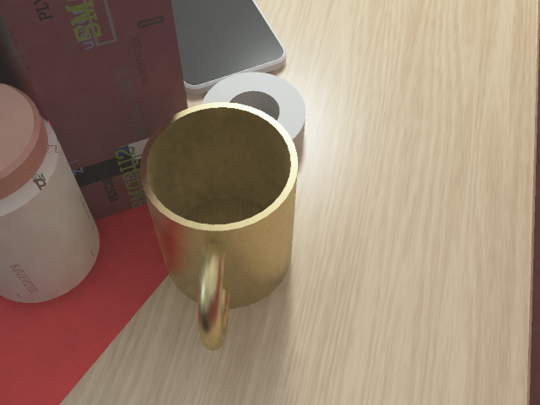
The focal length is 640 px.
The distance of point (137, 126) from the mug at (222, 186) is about 6.5 centimeters.
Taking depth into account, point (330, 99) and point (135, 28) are 17.7 centimeters apart.
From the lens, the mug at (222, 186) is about 36.0 centimeters away.
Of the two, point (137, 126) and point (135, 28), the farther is point (137, 126).
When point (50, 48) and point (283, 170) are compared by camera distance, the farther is point (283, 170).
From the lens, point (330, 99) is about 41.5 centimeters away.
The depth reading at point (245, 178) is 35.0 centimeters.
